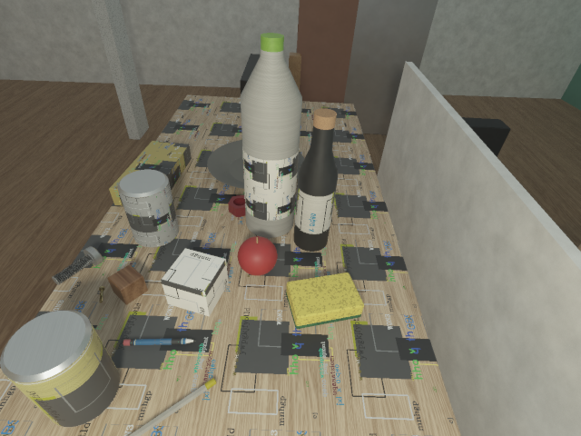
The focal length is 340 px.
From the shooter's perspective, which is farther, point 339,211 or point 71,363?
point 339,211

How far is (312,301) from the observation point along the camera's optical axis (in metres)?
0.467

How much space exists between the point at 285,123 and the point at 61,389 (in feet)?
1.263

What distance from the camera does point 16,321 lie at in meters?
1.157

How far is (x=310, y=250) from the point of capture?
22.74 inches

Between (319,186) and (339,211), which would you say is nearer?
(319,186)

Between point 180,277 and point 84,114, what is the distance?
247.7 cm

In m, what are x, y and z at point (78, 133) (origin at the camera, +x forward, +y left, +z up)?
(2.195, 1.360, 0.545)

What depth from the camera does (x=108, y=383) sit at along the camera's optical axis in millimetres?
366

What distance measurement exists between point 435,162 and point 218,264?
22.38 inches

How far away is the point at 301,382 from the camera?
409mm

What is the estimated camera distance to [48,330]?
0.327 meters

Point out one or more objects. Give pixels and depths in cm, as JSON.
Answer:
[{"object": "bottle", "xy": [317, 185], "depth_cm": 49.4}, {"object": "can", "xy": [149, 207], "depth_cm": 51.4}, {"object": "nut", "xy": [236, 206], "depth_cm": 63.1}, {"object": "box", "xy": [195, 282], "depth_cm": 45.0}]

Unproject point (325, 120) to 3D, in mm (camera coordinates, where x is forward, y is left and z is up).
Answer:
(446, -46, 127)

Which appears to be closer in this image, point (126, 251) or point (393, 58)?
point (126, 251)

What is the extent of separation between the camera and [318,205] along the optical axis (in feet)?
1.695

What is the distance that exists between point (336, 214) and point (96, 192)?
4.971 ft

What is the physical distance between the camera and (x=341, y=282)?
1.622 ft
